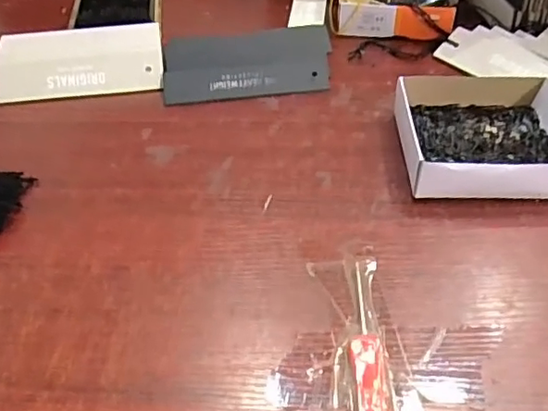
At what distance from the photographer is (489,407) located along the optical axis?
24.8 centimetres

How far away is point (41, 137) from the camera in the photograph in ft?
1.31

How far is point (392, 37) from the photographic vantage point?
494 mm

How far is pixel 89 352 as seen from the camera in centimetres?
27.5

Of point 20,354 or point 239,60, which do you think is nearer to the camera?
point 20,354

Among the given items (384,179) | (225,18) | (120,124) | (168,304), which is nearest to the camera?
(168,304)

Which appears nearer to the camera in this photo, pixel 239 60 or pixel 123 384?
pixel 123 384

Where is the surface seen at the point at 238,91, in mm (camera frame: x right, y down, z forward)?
(-27, -88, 442)

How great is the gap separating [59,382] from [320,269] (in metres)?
0.14

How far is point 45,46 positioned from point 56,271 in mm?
209

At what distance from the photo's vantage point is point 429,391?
0.26m

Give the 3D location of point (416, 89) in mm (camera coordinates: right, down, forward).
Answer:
(102, -83, 412)

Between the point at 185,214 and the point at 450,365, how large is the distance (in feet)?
0.55

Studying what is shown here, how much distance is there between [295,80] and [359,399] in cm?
26.8

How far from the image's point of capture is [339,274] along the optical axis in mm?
304

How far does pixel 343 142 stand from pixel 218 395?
200 millimetres

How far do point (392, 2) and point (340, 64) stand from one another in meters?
0.07

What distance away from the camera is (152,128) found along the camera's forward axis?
410mm

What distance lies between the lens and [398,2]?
1.624 feet

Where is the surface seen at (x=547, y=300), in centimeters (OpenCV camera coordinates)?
(13.6, 4.7, 28.7)

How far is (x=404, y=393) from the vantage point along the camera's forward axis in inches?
9.98

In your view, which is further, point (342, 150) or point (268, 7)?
point (268, 7)

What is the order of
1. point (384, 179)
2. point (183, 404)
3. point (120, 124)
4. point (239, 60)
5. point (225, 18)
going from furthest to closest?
point (225, 18), point (239, 60), point (120, 124), point (384, 179), point (183, 404)
